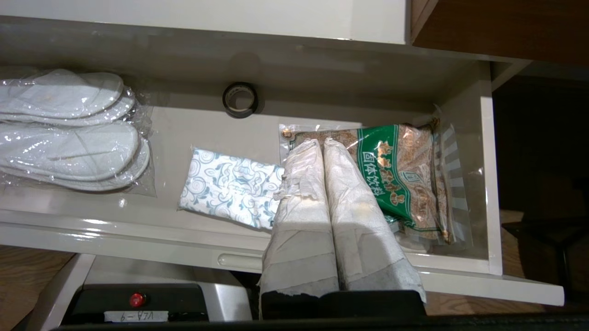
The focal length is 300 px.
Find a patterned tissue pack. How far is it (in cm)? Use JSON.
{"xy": [230, 186], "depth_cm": 47.1}
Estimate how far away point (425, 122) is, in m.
0.498
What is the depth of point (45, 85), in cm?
51.1
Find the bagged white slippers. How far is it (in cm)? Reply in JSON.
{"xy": [69, 132], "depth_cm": 49.8}
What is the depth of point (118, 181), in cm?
48.8
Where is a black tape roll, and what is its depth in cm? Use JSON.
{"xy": [240, 98], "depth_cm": 53.8}
